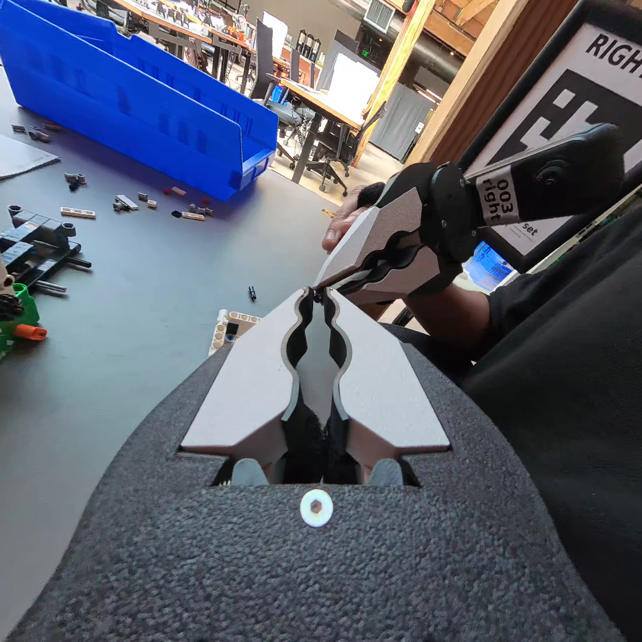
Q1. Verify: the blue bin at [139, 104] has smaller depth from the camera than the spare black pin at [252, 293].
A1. No

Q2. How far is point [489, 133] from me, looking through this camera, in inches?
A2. 19.3 inches

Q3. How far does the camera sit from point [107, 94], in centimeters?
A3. 31.3 centimeters

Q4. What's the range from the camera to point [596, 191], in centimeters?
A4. 14.7 centimeters

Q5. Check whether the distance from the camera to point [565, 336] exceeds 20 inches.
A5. No

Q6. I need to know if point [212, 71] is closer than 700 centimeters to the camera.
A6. Yes

